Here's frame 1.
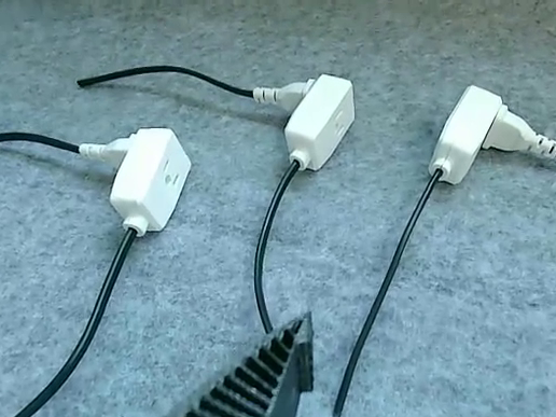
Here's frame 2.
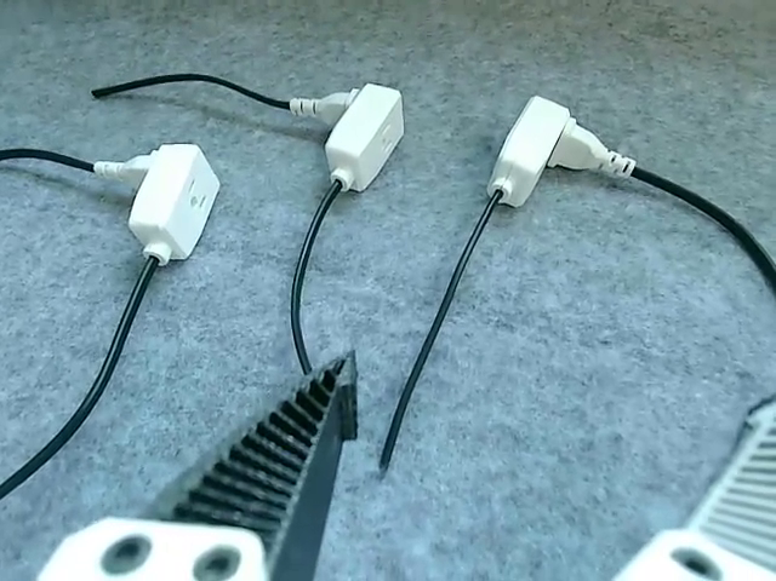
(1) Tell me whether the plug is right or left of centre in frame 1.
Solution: Left
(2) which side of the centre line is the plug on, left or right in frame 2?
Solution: Left
